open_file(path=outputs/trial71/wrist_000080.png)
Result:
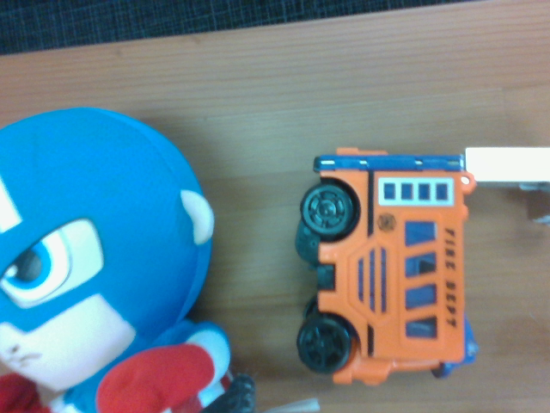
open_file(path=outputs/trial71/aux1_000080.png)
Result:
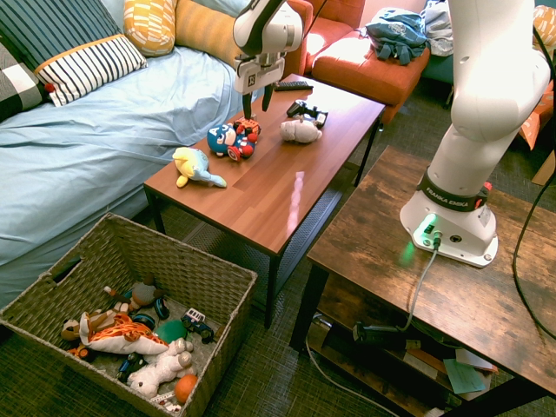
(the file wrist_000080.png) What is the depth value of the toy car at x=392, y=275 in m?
0.166 metres
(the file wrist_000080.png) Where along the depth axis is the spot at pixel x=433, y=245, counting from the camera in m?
0.164 metres
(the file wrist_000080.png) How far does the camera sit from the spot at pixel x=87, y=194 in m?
0.156 metres
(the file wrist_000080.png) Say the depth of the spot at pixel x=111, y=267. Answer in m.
0.156 metres
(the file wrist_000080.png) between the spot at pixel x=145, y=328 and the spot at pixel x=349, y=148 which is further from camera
the spot at pixel x=349, y=148
